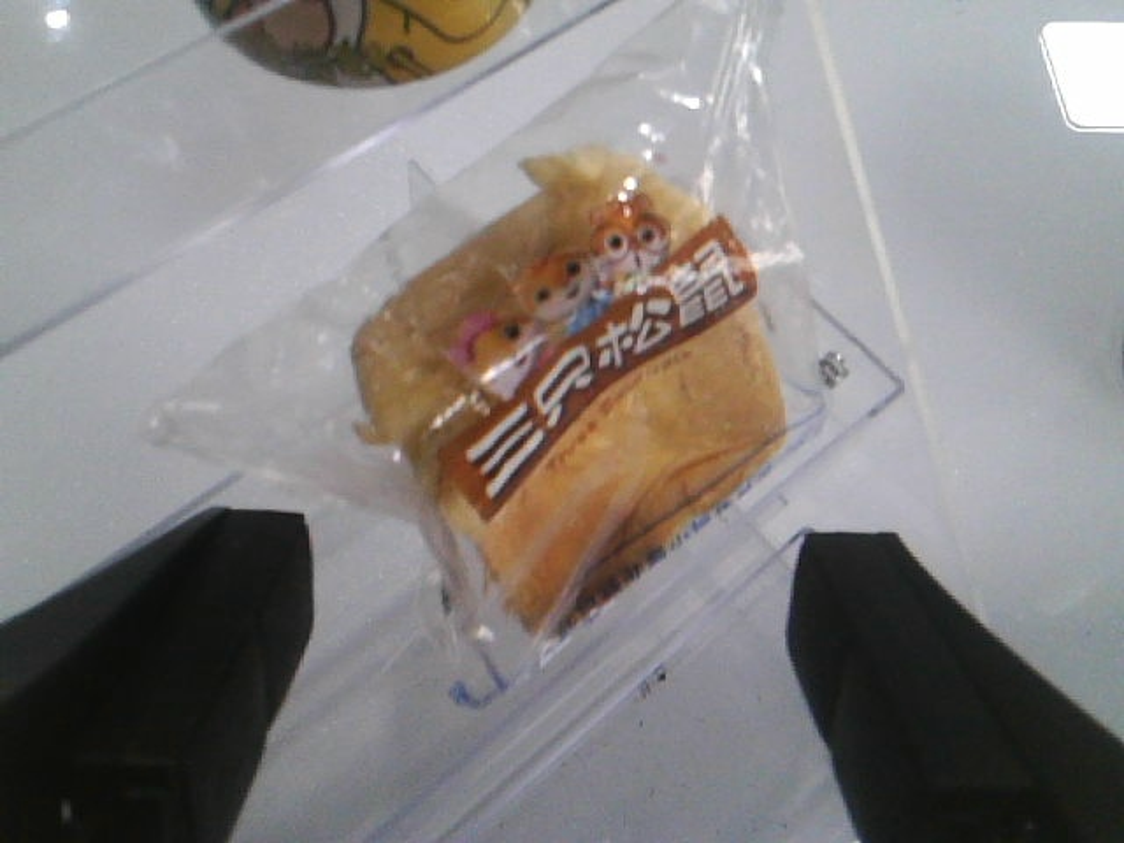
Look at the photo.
Check whether the width of the bread is under 1 inch. Answer: no
How far is the bread from where the picture was taken? [inches] Answer in a sentence. Answer: It's 6.1 inches away.
